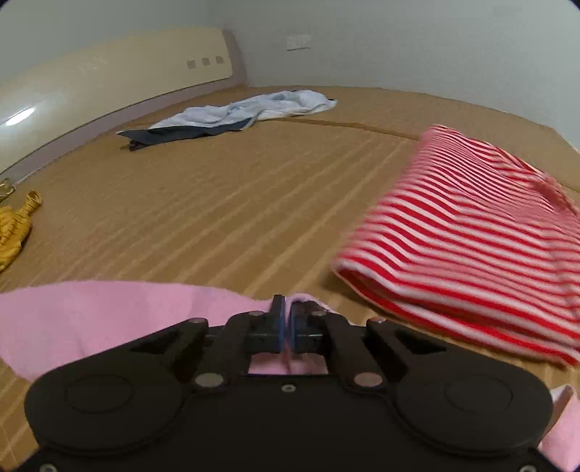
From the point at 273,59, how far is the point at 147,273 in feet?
6.023

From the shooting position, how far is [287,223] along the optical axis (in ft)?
0.880

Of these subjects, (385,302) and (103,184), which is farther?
(103,184)

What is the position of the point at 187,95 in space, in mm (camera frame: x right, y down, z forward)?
(-645, -923, 1487)

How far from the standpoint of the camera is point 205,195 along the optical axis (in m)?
0.337

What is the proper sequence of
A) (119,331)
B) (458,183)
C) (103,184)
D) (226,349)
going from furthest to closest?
1. (103,184)
2. (458,183)
3. (119,331)
4. (226,349)

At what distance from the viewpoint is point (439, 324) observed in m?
0.138

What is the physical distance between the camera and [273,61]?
1.568 metres

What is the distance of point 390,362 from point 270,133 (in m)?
0.551

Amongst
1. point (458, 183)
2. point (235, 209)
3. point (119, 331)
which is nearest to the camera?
point (119, 331)

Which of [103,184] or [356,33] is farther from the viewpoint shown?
[356,33]

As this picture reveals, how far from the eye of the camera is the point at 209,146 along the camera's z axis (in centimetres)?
52.7

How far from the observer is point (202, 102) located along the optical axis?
4.185 ft

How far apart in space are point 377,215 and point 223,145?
0.423 metres

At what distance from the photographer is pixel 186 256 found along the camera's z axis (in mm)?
240

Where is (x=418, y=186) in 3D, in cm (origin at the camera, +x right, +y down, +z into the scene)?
(10.6, -4.3, 20.0)

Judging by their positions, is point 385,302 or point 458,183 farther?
point 458,183

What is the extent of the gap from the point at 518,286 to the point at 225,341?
168 mm

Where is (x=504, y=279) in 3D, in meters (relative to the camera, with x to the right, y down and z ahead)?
(0.135, 0.025, 0.129)

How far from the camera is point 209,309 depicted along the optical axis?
0.167 m

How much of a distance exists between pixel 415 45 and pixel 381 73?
26.6 cm

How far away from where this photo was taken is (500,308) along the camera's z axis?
117mm

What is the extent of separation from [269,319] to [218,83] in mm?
1954
